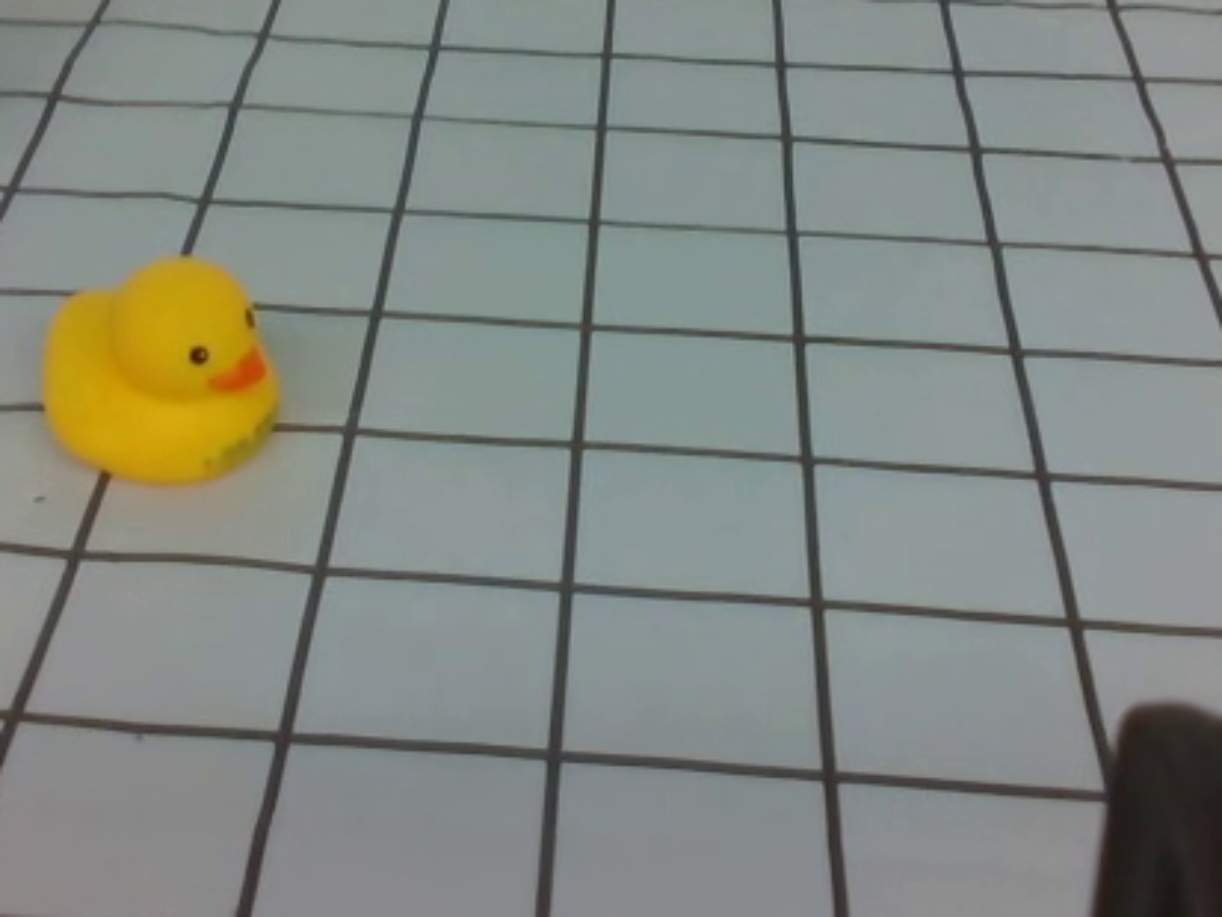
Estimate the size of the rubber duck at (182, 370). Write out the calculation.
Physical span ≈ 4.3 cm
Endpoints: (48, 415), (262, 344)
Apparent span = √((262 − 48)² + (415 − 344)²) = 225 px
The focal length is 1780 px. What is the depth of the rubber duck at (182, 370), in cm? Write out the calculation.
Depth = focal length × physical span ÷ apparent span = 1780 × 4.3 ÷ 225 = 34.0 cm
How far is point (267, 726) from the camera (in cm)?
30.1
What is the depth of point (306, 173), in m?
0.416
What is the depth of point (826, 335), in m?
0.378
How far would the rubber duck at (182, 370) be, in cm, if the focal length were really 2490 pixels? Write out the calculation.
Depth = focal length × physical span ÷ apparent span = 2490 × 4.3 ÷ 225 = 47.6 cm
